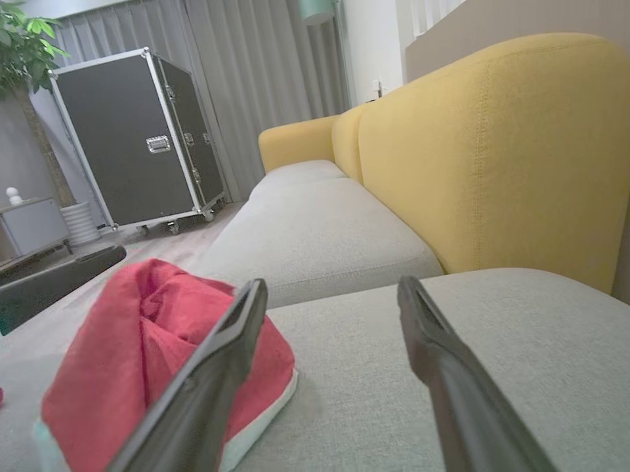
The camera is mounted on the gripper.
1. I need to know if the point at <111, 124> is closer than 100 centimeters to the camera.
Nope.
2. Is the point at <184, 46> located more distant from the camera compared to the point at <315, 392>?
Yep.
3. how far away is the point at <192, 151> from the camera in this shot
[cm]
272 centimeters.
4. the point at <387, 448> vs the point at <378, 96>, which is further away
The point at <378, 96>.
